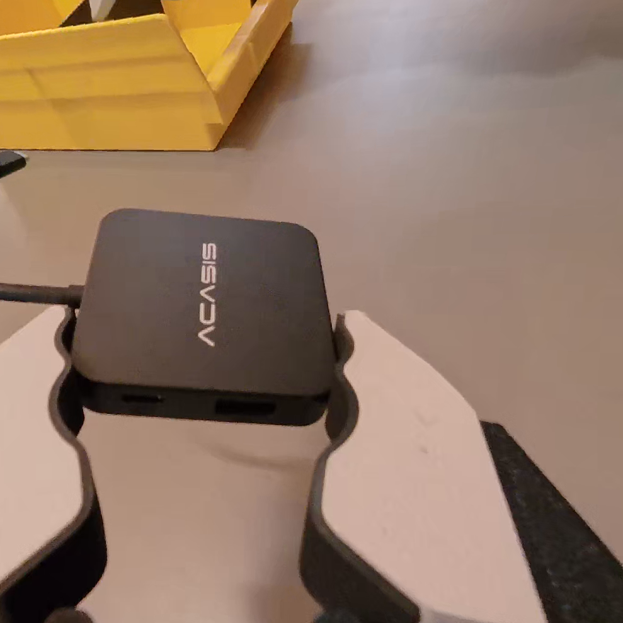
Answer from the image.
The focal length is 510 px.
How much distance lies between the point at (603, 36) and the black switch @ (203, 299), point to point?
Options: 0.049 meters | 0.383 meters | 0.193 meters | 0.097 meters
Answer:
0.383 meters
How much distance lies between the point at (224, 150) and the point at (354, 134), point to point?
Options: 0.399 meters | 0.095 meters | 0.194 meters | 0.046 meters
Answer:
0.095 meters
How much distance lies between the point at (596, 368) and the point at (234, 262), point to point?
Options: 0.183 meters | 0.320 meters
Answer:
0.183 meters
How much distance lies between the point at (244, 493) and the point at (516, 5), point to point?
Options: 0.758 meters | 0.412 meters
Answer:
0.412 meters
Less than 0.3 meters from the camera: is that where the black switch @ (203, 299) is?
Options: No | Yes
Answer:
Yes
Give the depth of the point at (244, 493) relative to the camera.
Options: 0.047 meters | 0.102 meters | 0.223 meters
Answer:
0.223 meters
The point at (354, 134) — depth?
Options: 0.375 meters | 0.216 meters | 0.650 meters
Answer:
0.375 meters
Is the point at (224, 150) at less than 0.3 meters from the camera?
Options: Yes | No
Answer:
No
